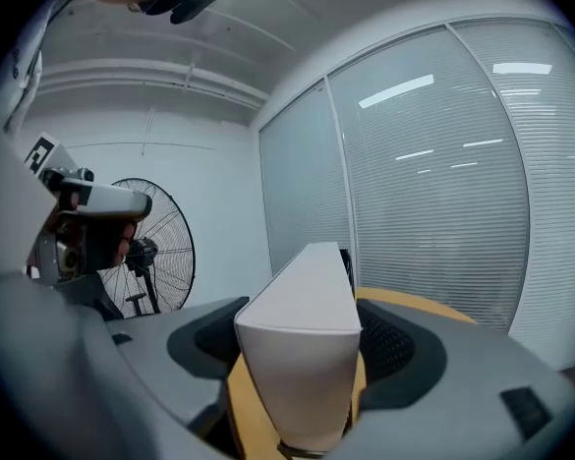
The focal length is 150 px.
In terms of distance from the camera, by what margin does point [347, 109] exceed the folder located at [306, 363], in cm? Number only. 81.8
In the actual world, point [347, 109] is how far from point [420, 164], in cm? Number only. 67.6
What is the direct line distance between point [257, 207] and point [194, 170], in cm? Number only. 89.5
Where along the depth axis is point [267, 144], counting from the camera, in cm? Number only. 167.0
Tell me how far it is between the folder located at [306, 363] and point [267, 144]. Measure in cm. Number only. 197.2
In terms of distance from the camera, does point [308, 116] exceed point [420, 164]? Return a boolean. true
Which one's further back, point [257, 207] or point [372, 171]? point [257, 207]
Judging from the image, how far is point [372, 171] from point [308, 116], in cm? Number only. 83.5
